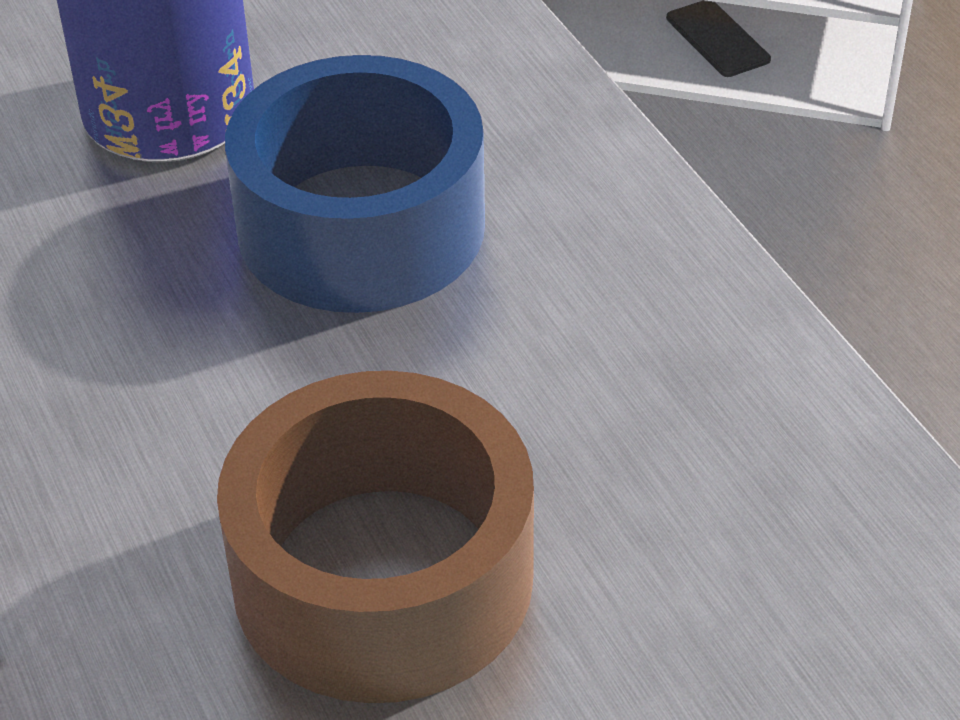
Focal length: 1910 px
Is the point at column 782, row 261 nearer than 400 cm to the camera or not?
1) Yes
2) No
1)
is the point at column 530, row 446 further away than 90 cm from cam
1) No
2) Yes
1)
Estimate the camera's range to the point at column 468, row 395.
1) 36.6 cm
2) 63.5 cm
2)
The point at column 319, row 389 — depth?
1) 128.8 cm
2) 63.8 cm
2)
